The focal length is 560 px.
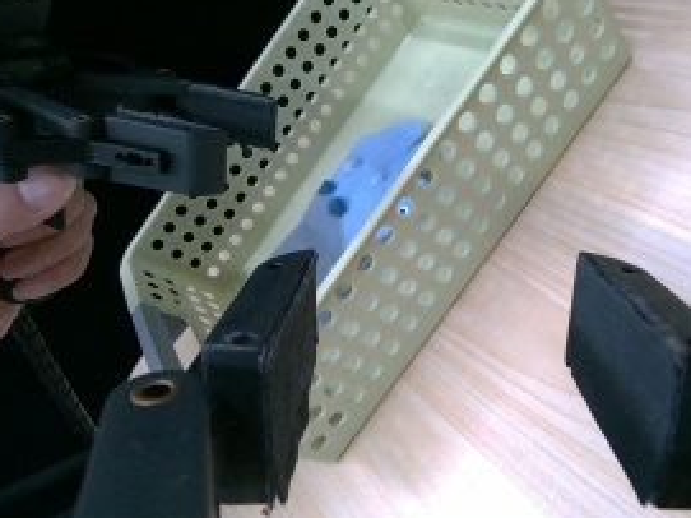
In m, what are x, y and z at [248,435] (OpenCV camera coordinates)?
(-0.012, 0.023, 0.074)

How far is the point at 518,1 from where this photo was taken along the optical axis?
30.6 centimetres

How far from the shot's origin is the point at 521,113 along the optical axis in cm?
24.7

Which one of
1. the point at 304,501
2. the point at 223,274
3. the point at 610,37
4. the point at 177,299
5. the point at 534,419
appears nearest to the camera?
the point at 534,419

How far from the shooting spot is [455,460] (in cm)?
25.1

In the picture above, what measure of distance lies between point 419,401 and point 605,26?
0.20 m

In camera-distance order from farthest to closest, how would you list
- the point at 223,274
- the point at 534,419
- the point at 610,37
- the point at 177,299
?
the point at 223,274 > the point at 177,299 > the point at 610,37 > the point at 534,419

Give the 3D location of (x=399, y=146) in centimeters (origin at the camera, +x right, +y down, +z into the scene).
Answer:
(3.4, -7.0, 34.5)

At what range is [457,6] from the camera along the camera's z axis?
364 millimetres

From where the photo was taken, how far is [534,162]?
26.6cm

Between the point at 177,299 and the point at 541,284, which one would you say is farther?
the point at 177,299

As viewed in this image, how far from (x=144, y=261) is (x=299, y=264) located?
331 millimetres

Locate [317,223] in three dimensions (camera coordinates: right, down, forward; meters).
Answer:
(-0.017, -0.023, 0.352)

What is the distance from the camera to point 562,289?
24.7cm

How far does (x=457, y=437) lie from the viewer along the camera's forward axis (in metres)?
0.26

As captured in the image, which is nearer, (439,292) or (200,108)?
(200,108)

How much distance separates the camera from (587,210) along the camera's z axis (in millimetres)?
254

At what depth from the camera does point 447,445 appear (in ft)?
0.84

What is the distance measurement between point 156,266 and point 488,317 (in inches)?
9.70

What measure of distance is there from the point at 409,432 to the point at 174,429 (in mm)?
228

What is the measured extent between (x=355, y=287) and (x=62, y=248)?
0.429 feet

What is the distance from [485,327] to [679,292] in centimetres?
8.9

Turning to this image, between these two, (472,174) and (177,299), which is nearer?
(472,174)
